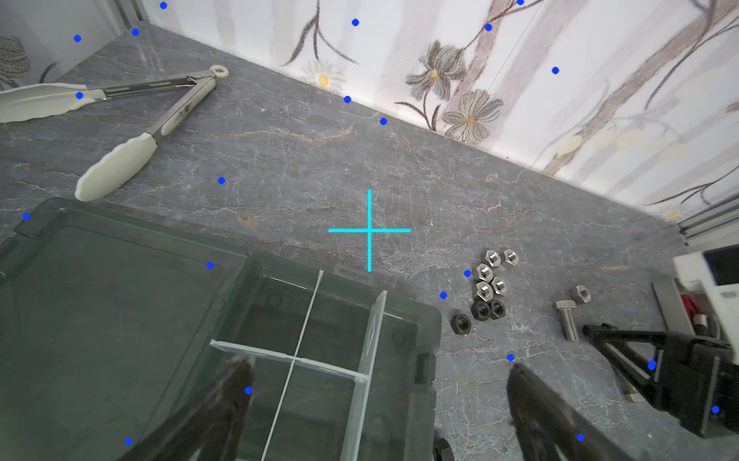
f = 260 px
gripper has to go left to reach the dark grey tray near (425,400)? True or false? False.
